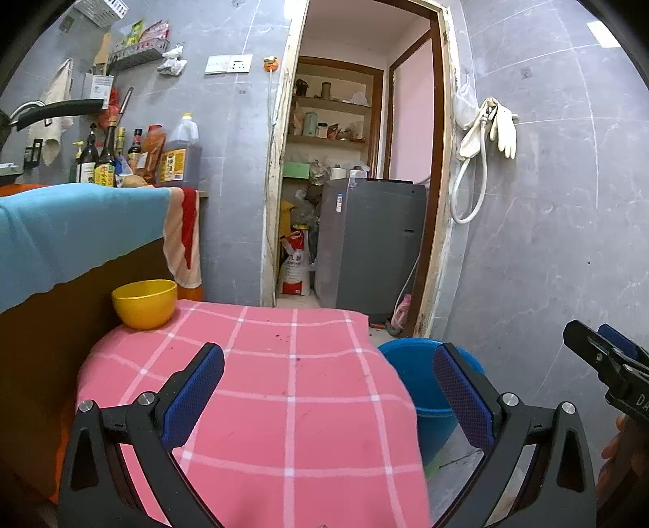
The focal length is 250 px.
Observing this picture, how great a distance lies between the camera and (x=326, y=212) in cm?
151.9

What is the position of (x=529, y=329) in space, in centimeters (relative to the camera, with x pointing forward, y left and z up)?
(60.4, -67.3, -18.5)

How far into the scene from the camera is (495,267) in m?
0.789

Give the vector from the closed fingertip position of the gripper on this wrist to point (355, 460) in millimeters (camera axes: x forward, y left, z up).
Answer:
(69, -30, -155)

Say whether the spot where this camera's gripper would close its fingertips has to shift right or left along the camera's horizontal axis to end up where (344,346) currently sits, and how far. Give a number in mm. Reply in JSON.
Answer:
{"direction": "right", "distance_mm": 30}

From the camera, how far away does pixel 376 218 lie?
1.260 metres

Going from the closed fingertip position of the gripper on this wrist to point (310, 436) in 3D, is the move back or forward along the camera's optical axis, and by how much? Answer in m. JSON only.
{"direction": "forward", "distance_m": 0.092}

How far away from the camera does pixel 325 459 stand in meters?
0.198

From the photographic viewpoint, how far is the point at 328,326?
45.9 cm

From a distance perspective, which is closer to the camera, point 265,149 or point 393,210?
point 265,149

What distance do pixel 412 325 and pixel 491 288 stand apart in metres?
0.444

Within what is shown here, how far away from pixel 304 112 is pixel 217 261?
5.563 feet

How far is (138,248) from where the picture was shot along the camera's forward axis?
38.7 centimetres

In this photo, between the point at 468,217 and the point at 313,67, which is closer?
the point at 468,217

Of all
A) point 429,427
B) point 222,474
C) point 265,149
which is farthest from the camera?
point 265,149

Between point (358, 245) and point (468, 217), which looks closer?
point (468, 217)

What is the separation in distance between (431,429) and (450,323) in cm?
77.9

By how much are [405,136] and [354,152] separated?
58.6 cm

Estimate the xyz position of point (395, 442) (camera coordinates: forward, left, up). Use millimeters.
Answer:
(225, -78, -190)

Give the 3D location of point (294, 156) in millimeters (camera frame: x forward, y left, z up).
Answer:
(1932, 266, 981)

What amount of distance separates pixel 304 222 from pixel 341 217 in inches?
25.09

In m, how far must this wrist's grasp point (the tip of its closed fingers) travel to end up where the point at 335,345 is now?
0.279

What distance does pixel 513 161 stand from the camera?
648mm

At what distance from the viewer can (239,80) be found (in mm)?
638

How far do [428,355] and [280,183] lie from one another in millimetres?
712

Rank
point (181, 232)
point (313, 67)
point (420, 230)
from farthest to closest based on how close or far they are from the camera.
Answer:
point (313, 67), point (420, 230), point (181, 232)

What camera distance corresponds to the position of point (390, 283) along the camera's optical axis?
139.4cm
